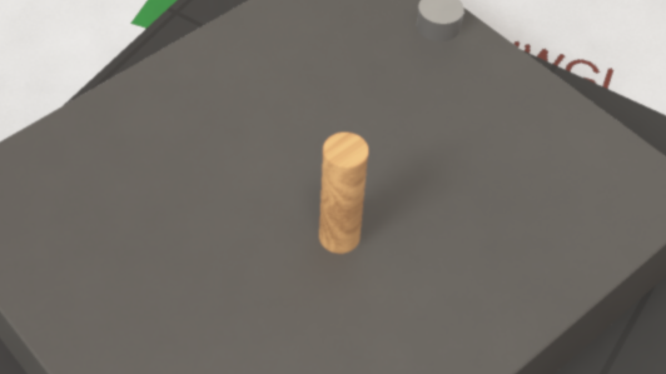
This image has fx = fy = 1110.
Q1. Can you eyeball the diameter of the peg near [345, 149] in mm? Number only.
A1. 10

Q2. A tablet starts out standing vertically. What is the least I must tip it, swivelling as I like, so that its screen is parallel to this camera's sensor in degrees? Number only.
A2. 53

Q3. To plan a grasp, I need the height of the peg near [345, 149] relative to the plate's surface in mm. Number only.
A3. 35

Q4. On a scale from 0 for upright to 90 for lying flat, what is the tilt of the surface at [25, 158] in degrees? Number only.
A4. 90

